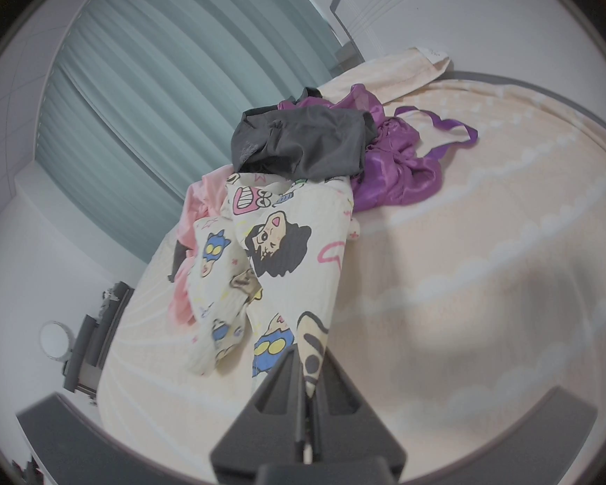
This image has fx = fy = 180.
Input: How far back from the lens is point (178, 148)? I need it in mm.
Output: 1189
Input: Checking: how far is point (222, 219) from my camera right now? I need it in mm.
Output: 236
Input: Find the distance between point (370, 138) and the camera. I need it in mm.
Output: 191
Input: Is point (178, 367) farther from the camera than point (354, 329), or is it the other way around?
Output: point (178, 367)
